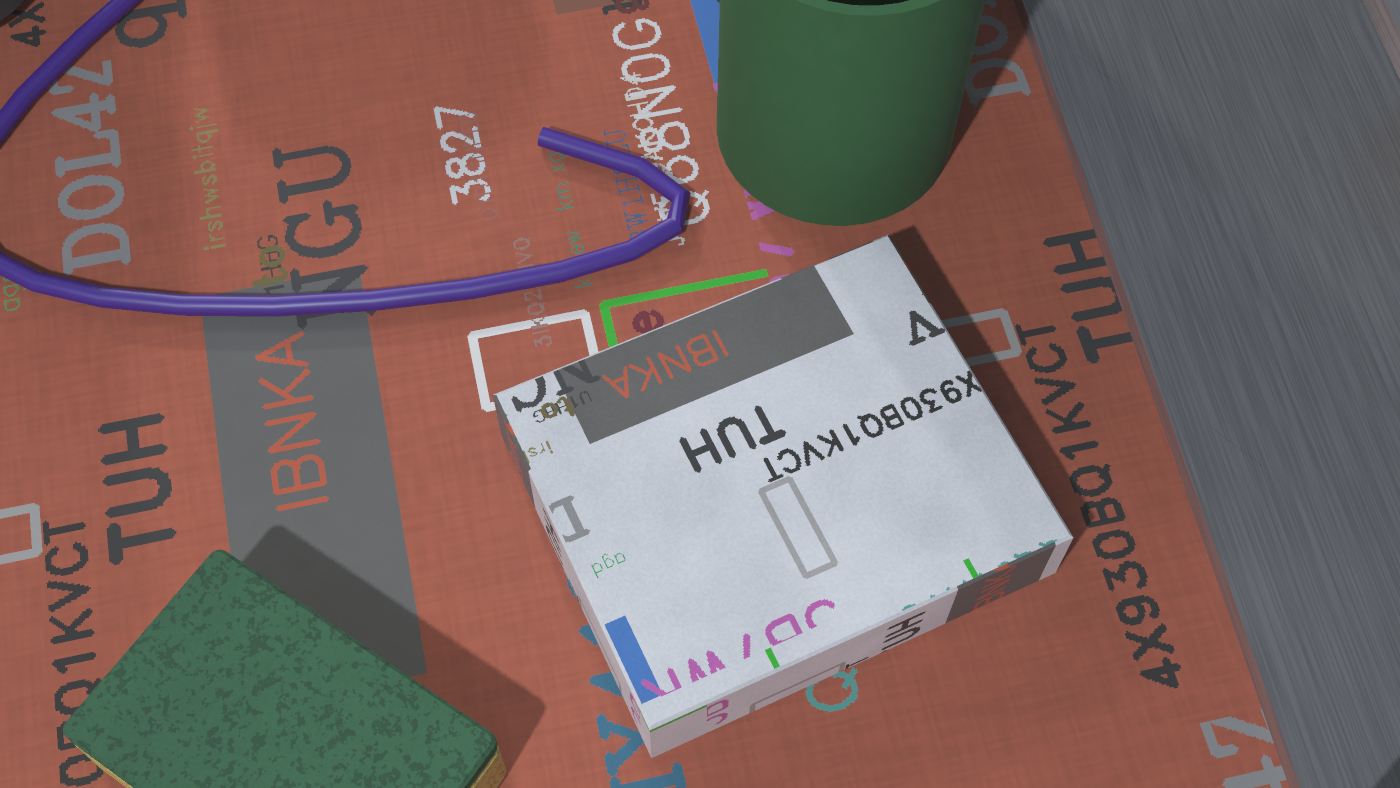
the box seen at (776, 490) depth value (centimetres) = 44.0
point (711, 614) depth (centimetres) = 42.5
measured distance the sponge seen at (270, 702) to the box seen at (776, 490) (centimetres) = 13.1
